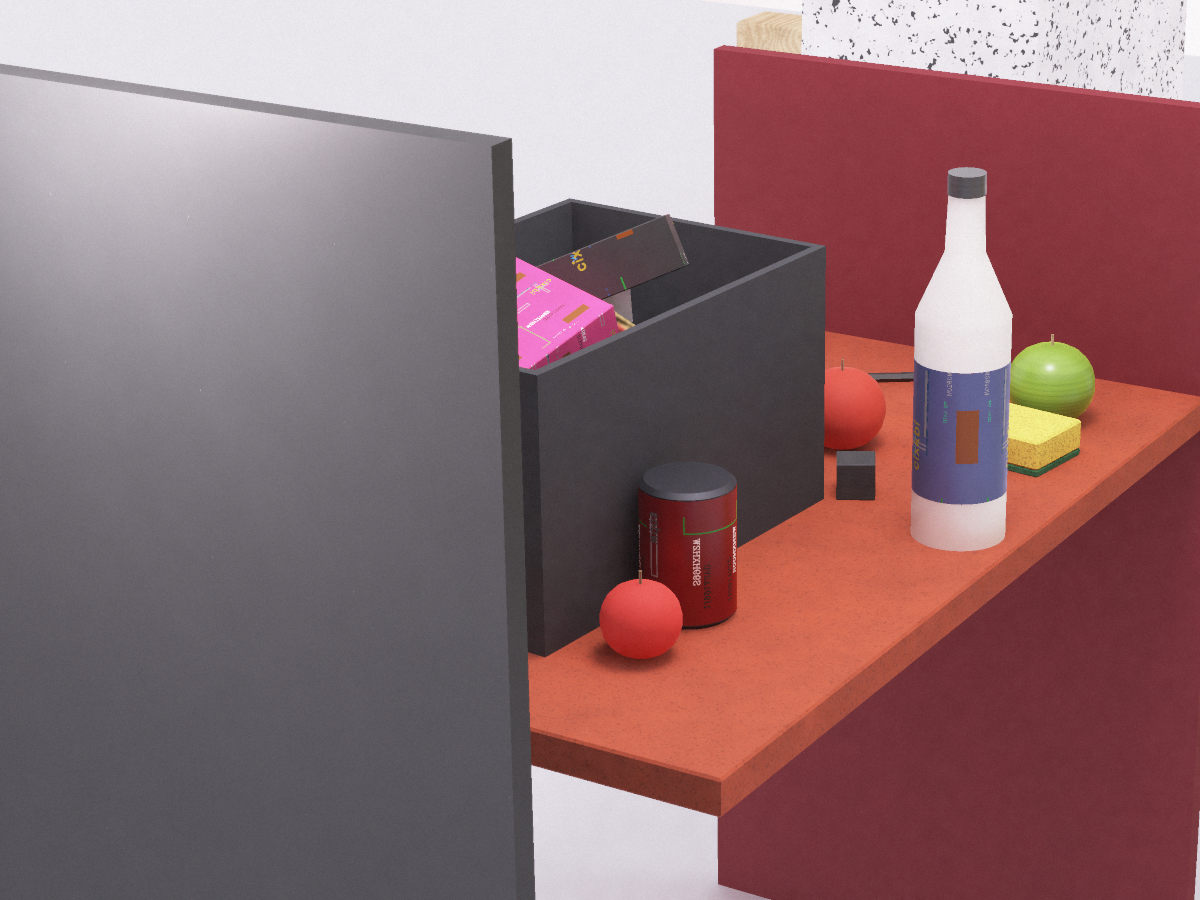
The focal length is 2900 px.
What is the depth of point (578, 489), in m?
2.13
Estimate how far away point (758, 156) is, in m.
2.82
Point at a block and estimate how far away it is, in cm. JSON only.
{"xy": [855, 475], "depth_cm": 241.0}
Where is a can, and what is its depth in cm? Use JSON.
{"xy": [691, 538], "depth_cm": 215.0}
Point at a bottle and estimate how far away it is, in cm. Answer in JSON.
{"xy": [961, 385], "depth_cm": 226.3}
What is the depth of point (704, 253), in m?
2.41
